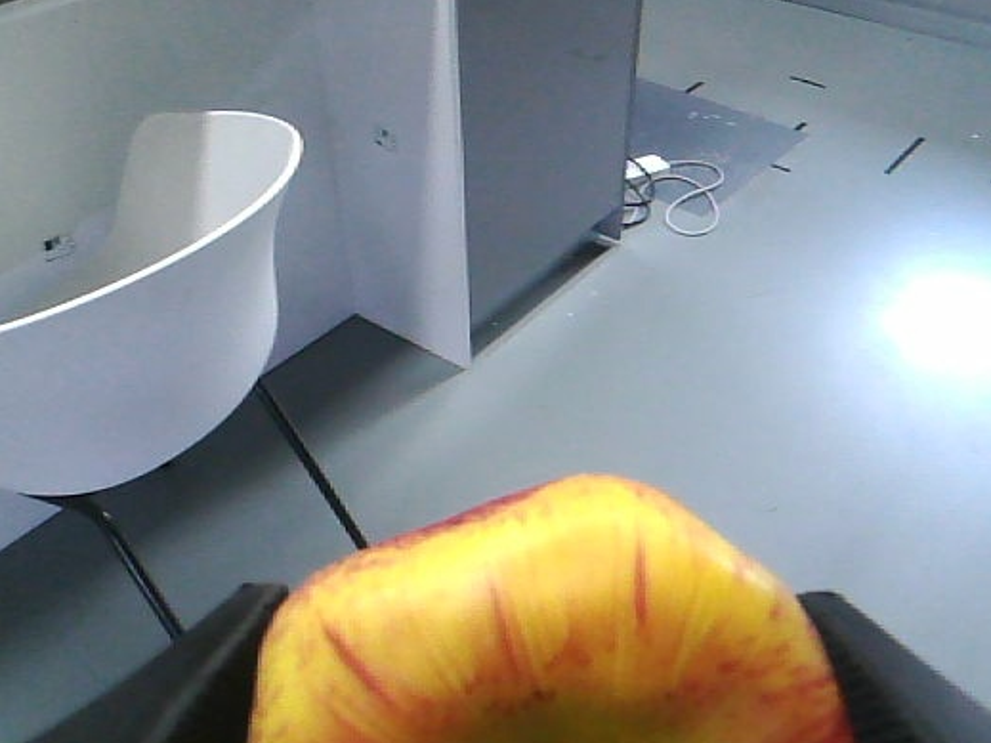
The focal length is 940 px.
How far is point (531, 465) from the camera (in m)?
1.73
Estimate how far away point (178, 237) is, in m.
1.29
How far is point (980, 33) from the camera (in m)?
3.25
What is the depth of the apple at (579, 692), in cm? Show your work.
Real size ≈ 5.9 cm
Edges: (256, 692), (839, 692)
Size in the image = 839 - 256 = 583 px
Depth = focal length · real size / size in the image = 940 · 5.9 / 583 = 9.5 cm
